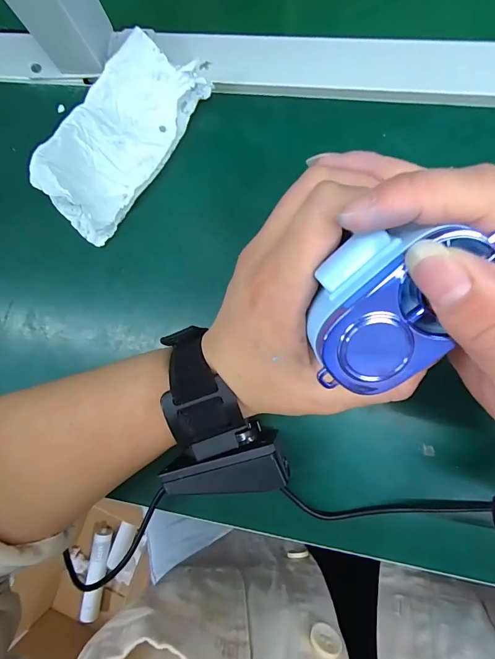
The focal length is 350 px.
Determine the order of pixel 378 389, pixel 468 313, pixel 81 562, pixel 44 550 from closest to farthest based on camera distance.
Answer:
pixel 468 313 < pixel 378 389 < pixel 44 550 < pixel 81 562

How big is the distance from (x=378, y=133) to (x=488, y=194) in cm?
16.6

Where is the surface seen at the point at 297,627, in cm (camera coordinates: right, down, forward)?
(2.4, 14.6, 17.2)

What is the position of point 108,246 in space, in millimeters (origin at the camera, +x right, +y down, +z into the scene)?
(-101, -60, 255)

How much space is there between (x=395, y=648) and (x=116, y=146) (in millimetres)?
342

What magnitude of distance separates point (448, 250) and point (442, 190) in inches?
0.74

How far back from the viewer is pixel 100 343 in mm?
248

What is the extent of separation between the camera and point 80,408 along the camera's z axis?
0.178 metres

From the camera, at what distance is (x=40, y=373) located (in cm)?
25.2

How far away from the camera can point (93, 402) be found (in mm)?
179

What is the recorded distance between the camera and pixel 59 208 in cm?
25.7

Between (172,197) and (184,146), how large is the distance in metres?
0.039

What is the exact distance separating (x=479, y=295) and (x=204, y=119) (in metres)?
0.235

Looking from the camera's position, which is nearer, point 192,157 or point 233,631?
point 233,631

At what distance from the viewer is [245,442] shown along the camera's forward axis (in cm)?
19.4

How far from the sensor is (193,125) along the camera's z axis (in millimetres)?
258

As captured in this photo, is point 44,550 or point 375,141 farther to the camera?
point 375,141

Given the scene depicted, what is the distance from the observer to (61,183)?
0.780 ft

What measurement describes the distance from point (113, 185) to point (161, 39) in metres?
0.120

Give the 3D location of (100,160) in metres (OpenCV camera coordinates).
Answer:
(-0.107, -0.123, 0.256)

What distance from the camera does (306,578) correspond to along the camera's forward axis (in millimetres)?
217

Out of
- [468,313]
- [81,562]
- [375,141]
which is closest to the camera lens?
[468,313]

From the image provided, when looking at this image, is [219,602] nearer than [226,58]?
Yes
